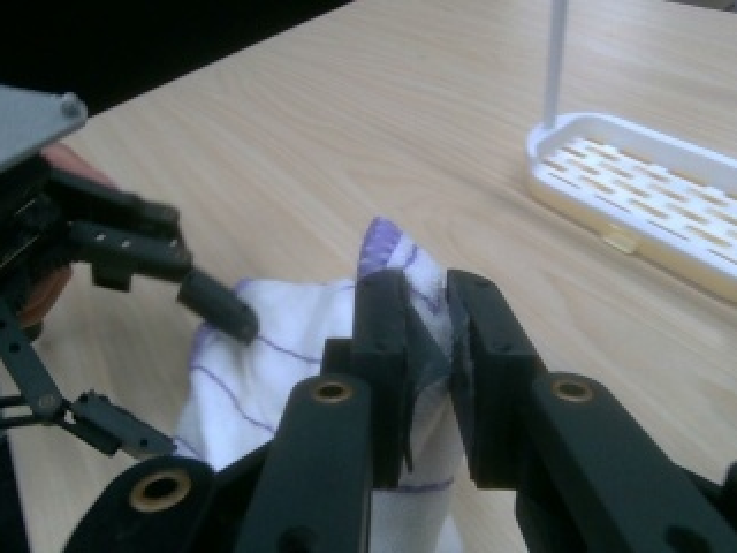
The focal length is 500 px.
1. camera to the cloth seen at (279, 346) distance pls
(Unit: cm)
23
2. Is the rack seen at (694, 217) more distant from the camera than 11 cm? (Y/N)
Y.
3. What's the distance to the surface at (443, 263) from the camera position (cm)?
28
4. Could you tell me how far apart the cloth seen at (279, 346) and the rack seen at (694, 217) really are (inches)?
9
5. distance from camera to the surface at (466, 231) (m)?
0.29
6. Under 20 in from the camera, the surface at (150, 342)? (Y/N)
Y.
